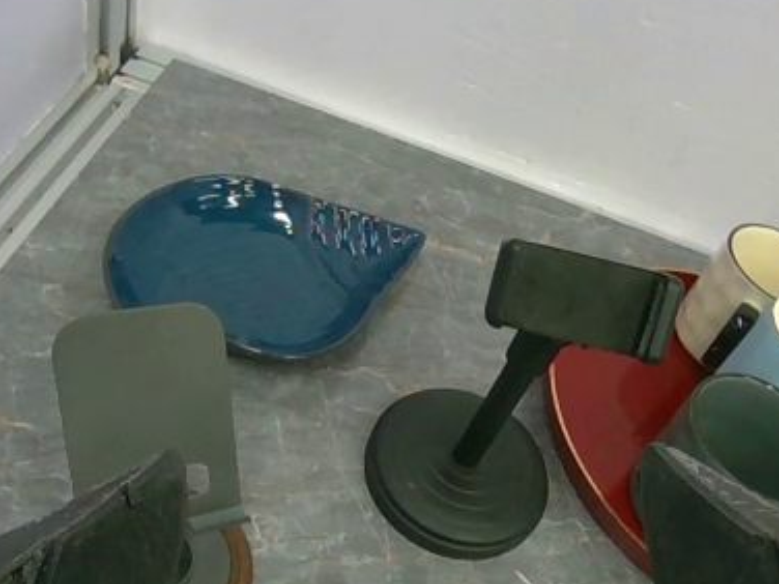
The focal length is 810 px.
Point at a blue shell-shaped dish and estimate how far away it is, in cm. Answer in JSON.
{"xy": [293, 268], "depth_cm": 54.2}
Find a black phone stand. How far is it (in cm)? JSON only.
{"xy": [454, 469], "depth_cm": 47.1}
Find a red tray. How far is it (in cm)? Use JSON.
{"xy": [610, 402], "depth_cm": 56.4}
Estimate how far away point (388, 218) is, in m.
0.626
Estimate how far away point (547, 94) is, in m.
0.680
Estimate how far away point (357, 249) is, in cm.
56.1
